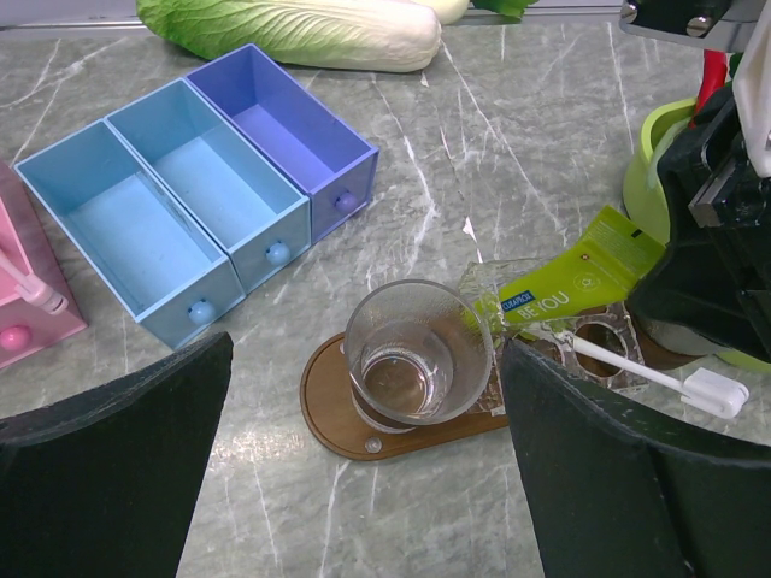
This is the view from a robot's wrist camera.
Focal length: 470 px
<question>Could you work out how far sideways the hand must move to line up with the toothbrush near (x=33, y=289)?
A: right: 22cm
B: left: 22cm</question>
<answer>B</answer>
<question>How much reach is still needed along the approach axis to get level with the toothbrush near (x=33, y=289)?
A: 15cm
B: 22cm
C: 31cm
D: 11cm</question>
<answer>D</answer>
